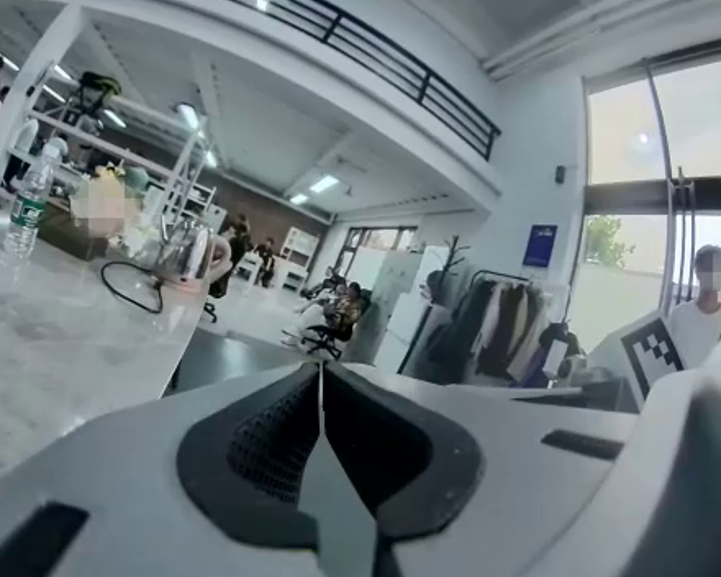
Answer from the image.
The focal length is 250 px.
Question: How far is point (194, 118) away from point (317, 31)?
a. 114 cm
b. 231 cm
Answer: b

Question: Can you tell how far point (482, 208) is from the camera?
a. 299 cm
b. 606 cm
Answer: a

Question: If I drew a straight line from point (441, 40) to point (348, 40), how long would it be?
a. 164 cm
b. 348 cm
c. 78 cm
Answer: a

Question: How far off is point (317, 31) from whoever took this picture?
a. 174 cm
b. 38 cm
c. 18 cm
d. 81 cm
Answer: a

